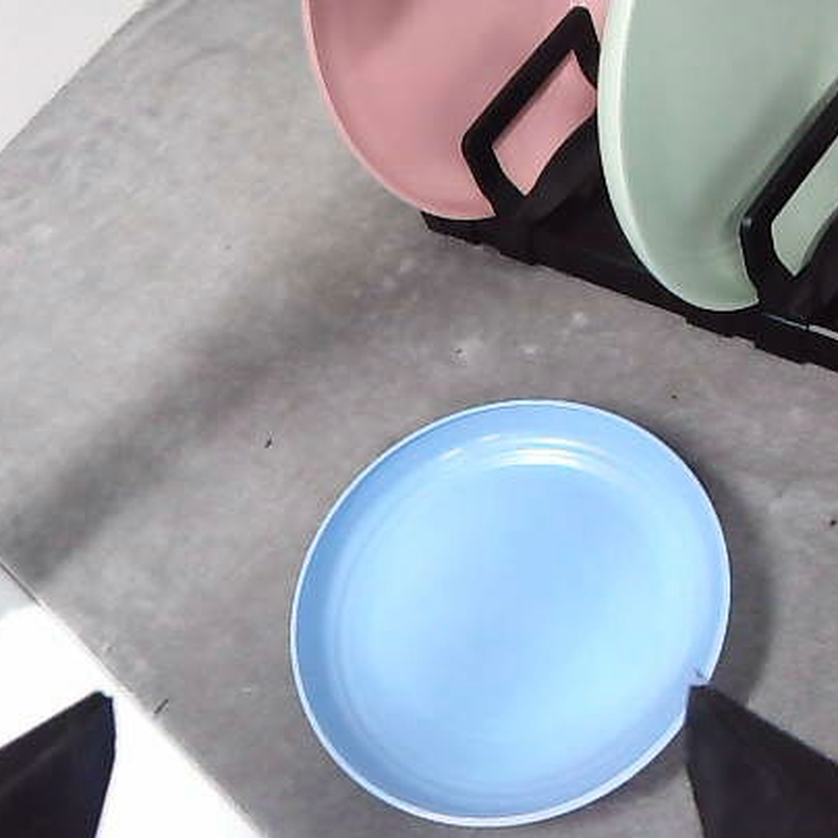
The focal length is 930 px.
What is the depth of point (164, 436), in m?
0.583
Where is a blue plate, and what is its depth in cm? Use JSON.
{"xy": [511, 612], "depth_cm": 42.4}
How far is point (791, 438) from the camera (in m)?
0.419
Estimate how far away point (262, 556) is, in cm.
50.6
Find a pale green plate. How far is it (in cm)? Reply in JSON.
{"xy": [712, 84], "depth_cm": 38.6}
